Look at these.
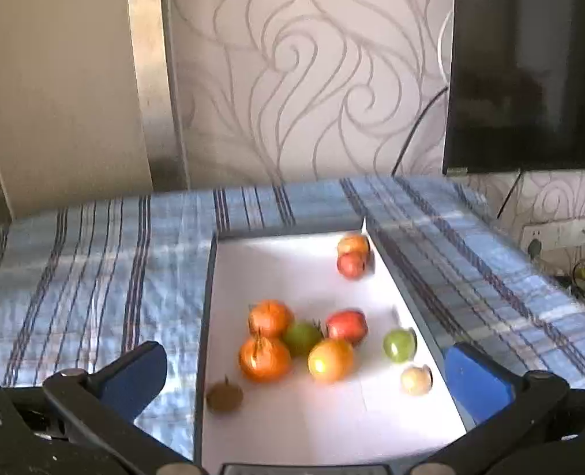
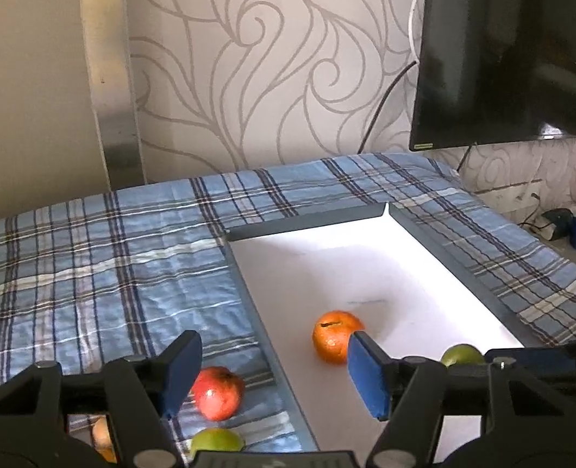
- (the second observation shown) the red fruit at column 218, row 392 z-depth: 23.0 centimetres
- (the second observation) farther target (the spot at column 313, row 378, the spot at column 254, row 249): The spot at column 254, row 249
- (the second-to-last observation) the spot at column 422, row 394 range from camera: 30.4 centimetres
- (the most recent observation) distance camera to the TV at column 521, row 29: 64.0 centimetres
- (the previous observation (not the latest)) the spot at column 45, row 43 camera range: 54.2 centimetres
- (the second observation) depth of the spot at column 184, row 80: 55.9 centimetres
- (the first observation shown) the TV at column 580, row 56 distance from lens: 64.3 centimetres
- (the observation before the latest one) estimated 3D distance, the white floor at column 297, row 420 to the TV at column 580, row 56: 81.1 centimetres
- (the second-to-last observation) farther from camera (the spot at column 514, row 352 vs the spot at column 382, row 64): The spot at column 382, row 64
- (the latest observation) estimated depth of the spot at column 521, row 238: 43.3 centimetres
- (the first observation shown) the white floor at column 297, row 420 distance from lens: 29.1 centimetres
